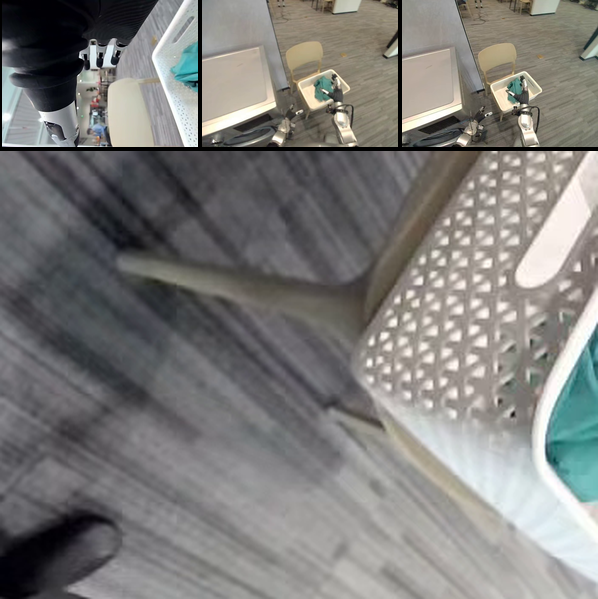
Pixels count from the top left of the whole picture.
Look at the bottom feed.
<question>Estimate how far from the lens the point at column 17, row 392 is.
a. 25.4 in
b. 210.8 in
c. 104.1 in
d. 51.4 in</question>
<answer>a. 25.4 in</answer>
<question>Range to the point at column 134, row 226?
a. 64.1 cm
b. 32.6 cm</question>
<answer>a. 64.1 cm</answer>
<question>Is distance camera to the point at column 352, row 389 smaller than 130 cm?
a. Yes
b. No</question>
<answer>a. Yes</answer>
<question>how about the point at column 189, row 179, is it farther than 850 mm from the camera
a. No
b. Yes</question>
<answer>a. No</answer>
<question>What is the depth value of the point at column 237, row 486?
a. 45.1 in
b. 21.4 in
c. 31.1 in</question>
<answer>c. 31.1 in</answer>
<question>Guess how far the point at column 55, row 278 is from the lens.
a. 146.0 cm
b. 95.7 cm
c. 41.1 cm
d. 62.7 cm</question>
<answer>d. 62.7 cm</answer>
